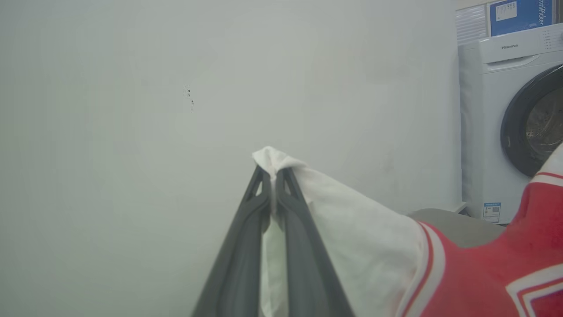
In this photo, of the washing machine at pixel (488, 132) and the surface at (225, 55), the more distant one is the washing machine at pixel (488, 132).
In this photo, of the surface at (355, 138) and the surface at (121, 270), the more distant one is the surface at (355, 138).
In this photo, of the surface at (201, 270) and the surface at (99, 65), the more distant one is the surface at (201, 270).
